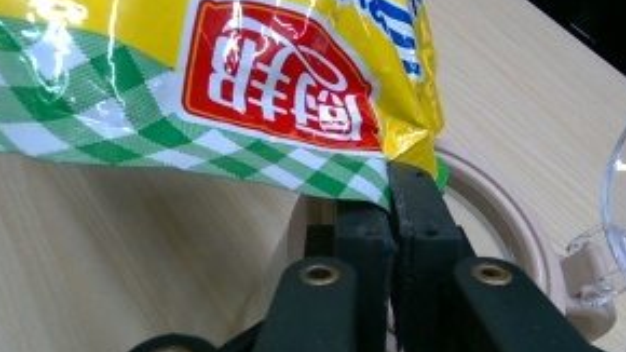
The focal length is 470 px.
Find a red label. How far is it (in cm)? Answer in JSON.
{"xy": [277, 83], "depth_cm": 8.5}
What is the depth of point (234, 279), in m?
0.20
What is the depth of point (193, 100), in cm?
7.7
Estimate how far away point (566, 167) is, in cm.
34.4
